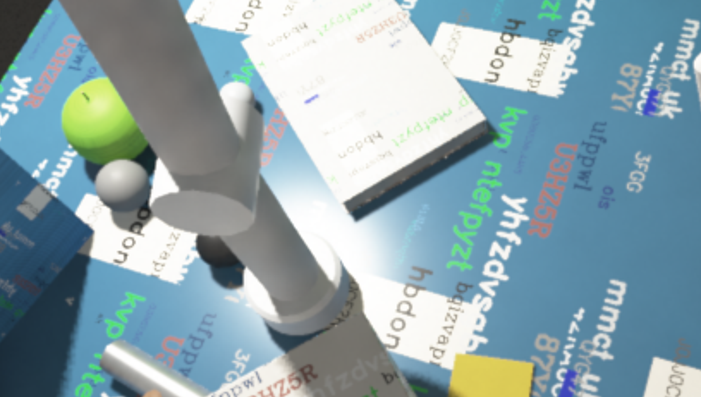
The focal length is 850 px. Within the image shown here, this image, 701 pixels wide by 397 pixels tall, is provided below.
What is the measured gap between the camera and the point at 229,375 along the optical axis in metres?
0.63

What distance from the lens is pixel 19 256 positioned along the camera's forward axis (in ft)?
2.17

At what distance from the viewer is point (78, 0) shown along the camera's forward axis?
1.085 ft

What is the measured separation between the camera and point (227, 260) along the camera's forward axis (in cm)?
64.8

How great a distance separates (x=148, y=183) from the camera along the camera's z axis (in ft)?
2.31

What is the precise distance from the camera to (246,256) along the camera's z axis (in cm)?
54.2

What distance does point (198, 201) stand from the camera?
456mm

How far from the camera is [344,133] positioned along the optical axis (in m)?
0.68

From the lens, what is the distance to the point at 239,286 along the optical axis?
0.66 metres
